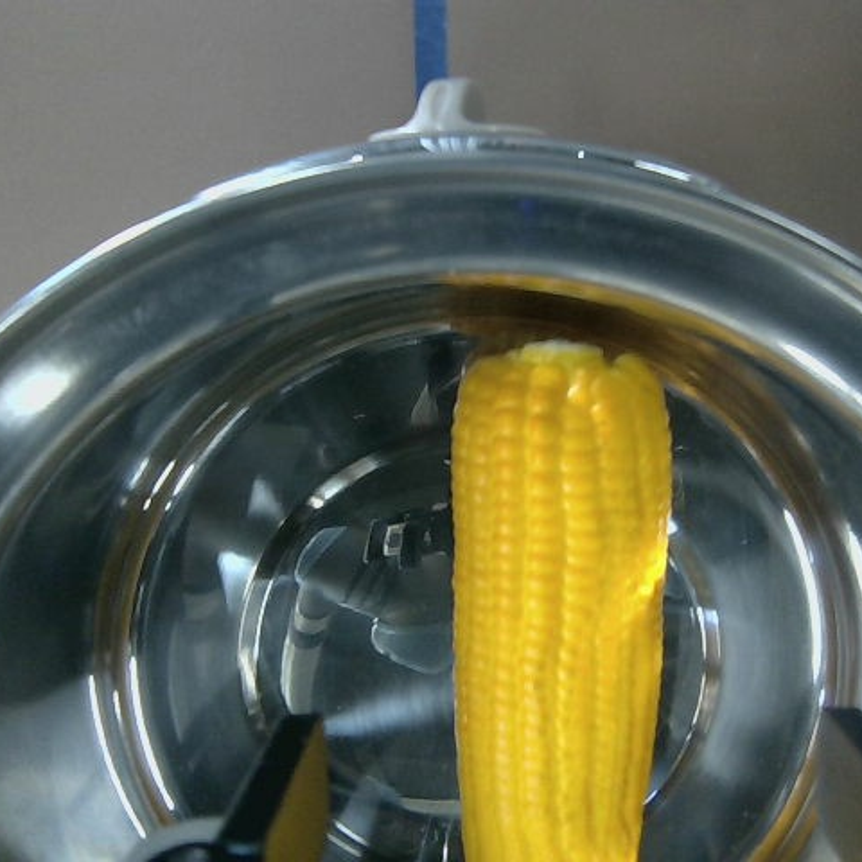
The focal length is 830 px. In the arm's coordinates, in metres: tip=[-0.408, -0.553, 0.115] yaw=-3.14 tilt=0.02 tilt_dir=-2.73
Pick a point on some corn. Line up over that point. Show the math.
Corn: pixel (561, 440)
Where the gripper would land: (556, 692)
Error right in the image: about 0.001 m
Error up in the image: about 0.054 m
Image right, in the arm's axes = (cos(yaw), sin(yaw)) = (cos(-3.14), sin(-3.14)) = (-1.000, -0.002)
Image up, in the arm's axes = (-sin(yaw), cos(yaw)) = (0.002, -1.000)
Move = error right * image right + error up * image up = 0.001 * (-1.000, -0.002) + 0.054 * (0.002, -1.000) = (-0.001, -0.054) m
Target = tip + move = (-0.408, -0.553) + (-0.001, -0.054) = (-0.409, -0.607) m
Length of the move = sqrt((-0.001)^2 + (-0.054)^2) = 0.054 m
Lined up to begin with (within 0.02 m)? 0.054 >= 0.02, so no
